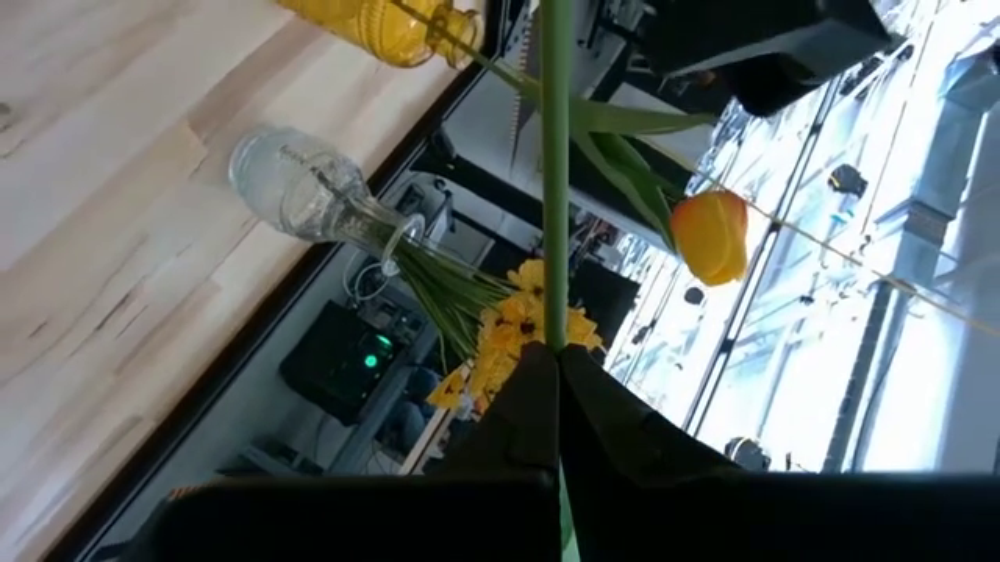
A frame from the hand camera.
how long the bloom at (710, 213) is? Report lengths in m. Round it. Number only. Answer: 0.04
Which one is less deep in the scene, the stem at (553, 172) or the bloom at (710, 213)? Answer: stem
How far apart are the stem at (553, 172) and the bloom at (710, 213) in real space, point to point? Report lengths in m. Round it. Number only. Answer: 0.14
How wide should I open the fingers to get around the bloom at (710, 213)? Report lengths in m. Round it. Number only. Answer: 0.03
